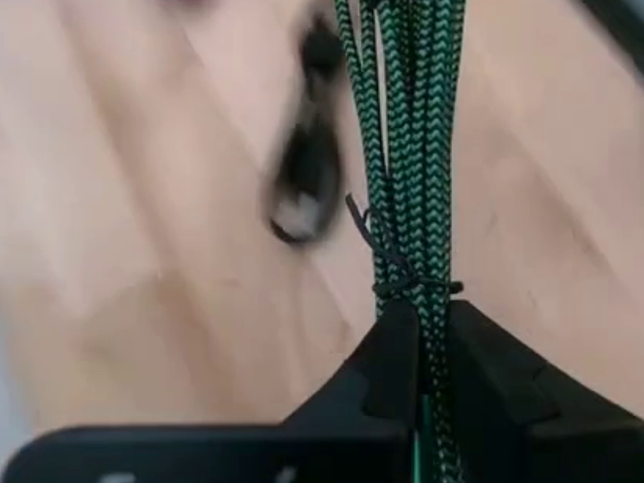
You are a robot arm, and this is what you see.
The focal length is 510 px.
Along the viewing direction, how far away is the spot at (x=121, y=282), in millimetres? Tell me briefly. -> The z-distance from the camera to the spot at (x=121, y=282) is 196 millimetres.
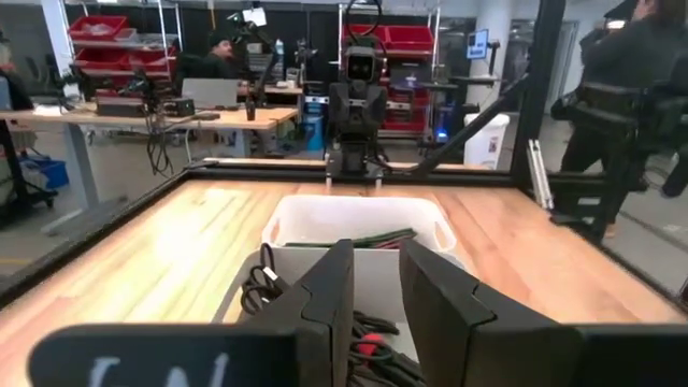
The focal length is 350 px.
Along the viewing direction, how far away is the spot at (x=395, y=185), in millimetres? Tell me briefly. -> The z-distance from the camera to the spot at (x=395, y=185) is 751 millimetres.
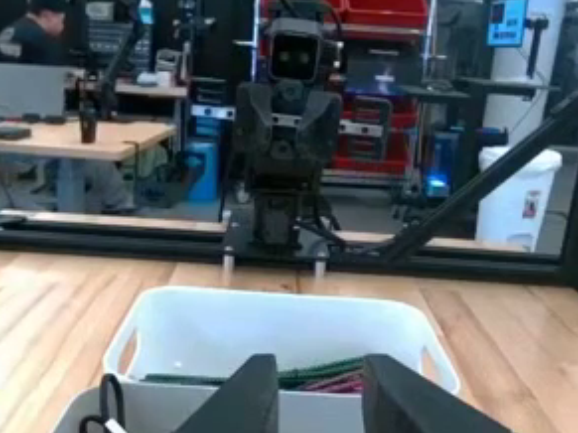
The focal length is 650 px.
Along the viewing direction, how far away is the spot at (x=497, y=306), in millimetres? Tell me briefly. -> The z-distance from the camera to the spot at (x=497, y=306) is 694 millimetres.
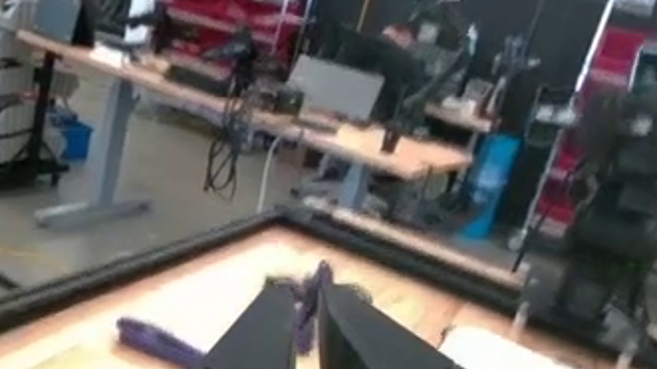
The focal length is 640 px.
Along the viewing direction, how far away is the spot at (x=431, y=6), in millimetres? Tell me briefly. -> The z-distance from the camera to the spot at (x=431, y=6) is 3079 millimetres.
